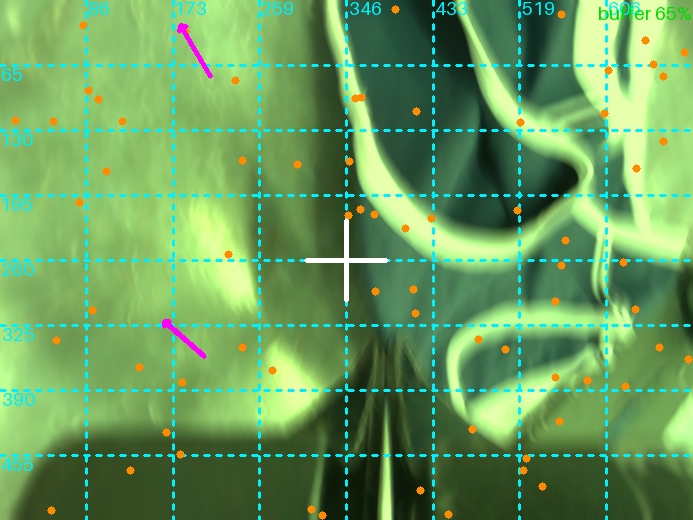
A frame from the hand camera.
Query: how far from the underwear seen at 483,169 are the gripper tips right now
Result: 4.1in
